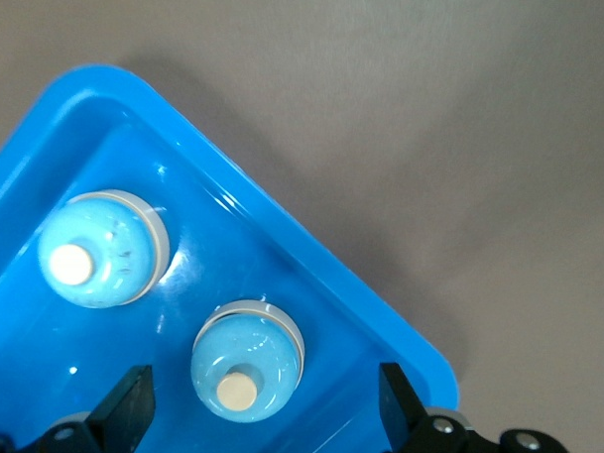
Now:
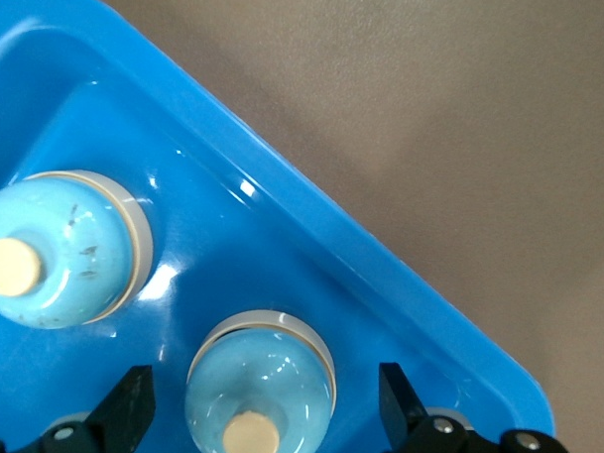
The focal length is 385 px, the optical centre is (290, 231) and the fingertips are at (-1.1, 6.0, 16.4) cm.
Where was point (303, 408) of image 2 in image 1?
[276, 373]
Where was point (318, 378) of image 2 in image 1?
[289, 352]
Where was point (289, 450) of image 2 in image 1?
[264, 401]
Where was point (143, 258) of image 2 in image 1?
[162, 257]
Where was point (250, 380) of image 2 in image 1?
[239, 351]
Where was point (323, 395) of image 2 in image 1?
[292, 364]
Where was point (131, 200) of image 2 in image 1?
[151, 211]
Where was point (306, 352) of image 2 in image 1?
[281, 333]
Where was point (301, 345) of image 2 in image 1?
[277, 328]
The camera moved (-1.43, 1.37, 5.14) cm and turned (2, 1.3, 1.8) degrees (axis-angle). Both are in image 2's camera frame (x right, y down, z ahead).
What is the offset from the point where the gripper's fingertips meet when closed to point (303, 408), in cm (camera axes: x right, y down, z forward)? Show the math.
In image 1: (276, 373)
Lens distortion: small
Without the rotation = (276, 373) rotated by (-2, -1.3, -1.8) degrees = (272, 389)
Disparity in x = 272 − 303 = -31 px
Pixels from centre = 272 − 290 = -18 px
Depth = (focal length × move right − pixels from centre × move ahead) / disparity = (385 × (-1.43) − (-18) × 5.14) / (-31) = (-550.55 − (-92.52)) / (-31) = -458.03 / (-31) = 14.8 cm
Right of the camera = (x − centre x) × depth / focal length = (303 − 290) × 14.8 / 385 = 0.5 cm
Down from the camera = (y − centre y) × depth / focal length = (408 − 231) × 14.8 / 385 = 6.8 cm
From the fingertips = (right, down, depth) − fingertips = (0.5, 6.8, 14.8) − (-1.1, 6.0, 16.4) = (1.6, 0.8, -1.6) cm
Between the fingers? yes
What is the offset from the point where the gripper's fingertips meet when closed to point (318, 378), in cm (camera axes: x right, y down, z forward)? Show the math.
In image 1: (289, 352)
Lens distortion: small
Without the rotation = (289, 352) rotated by (-2, -1.3, -1.8) degrees = (284, 367)
Disparity in x = 284 − 318 = -34 px
Pixels from centre = 284 − 290 = -6 px
Depth = (focal length × move right − pixels from centre × move ahead) / disparity = (385 × (-1.43) − (-6) × 5.14) / (-34) = (-550.55 − (-30.84)) / (-34) = -519.71 / (-34) = 15.3 cm
Right of the camera = (x − centre x) × depth / focal length = (318 − 290) × 15.3 / 385 = 1.1 cm
Down from the camera = (y − centre y) × depth / focal length = (378 − 231) × 15.3 / 385 = 5.8 cm
From the fingertips = (right, down, depth) − fingertips = (1.1, 5.8, 15.3) − (-1.1, 6.0, 16.4) = (2.2, -0.2, -1.1) cm
Between the fingers? maybe
